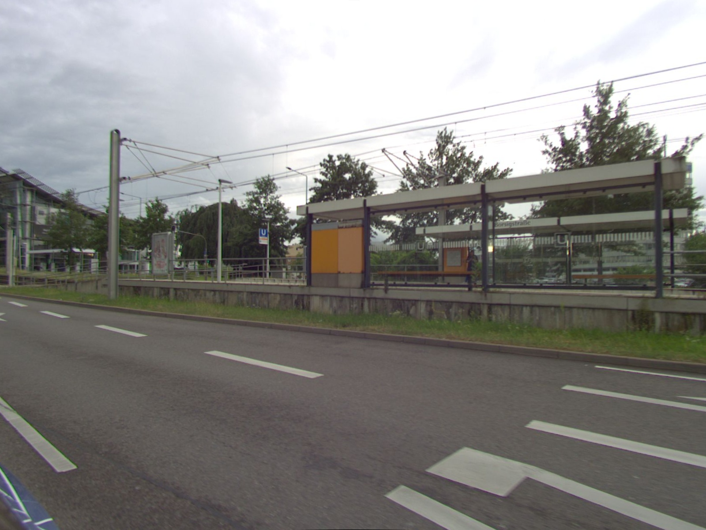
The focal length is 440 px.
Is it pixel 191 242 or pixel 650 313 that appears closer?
pixel 650 313

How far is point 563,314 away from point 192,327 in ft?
30.7

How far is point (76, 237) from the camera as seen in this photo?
71.8 m

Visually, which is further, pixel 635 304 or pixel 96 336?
pixel 96 336

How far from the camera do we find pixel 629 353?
7030 mm

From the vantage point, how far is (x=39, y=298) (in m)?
20.9

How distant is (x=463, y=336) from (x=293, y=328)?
14.1 ft

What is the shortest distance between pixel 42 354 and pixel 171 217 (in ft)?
183

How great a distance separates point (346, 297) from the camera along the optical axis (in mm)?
13345

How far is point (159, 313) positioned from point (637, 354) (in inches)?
528

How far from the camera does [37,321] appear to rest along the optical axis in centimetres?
1346

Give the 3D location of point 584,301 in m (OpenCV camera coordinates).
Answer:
(5.02, 0.78, 9.49)

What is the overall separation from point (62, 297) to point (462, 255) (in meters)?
19.5

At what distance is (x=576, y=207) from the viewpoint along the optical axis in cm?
2899

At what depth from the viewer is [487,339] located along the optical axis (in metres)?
8.61

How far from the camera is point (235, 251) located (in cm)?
5281

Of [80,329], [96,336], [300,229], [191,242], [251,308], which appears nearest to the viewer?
[96,336]

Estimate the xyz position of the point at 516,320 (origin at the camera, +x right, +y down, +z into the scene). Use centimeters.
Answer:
(382, 125, 1020)

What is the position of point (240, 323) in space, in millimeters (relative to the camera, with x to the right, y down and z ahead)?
(-3142, 1574, 12310)

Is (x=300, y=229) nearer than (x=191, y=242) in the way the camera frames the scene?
Yes

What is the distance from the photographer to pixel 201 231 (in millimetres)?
56723

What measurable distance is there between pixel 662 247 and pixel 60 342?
12.6 m

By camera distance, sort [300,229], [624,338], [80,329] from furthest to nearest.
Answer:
1. [300,229]
2. [80,329]
3. [624,338]
